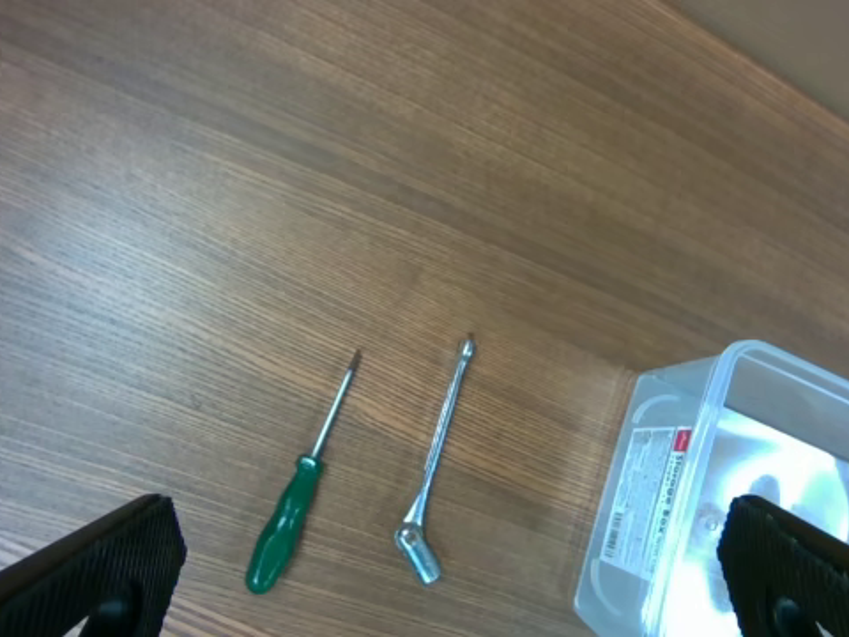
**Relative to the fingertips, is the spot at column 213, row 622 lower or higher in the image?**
lower

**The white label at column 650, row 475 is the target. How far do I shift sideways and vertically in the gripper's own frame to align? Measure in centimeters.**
right by 10.8, down by 14.3

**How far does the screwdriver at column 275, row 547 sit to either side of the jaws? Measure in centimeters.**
left by 9.6

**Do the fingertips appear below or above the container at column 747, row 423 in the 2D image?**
below

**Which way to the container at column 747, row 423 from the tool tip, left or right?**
right

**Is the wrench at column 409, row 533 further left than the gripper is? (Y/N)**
Y

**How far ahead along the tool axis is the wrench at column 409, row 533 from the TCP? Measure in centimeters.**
17.0

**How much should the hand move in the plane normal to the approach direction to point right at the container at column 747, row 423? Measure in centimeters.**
right by 20.6, down by 17.1

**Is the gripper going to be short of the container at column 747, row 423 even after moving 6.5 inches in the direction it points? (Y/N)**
Y

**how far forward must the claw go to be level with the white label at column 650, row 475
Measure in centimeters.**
17.6

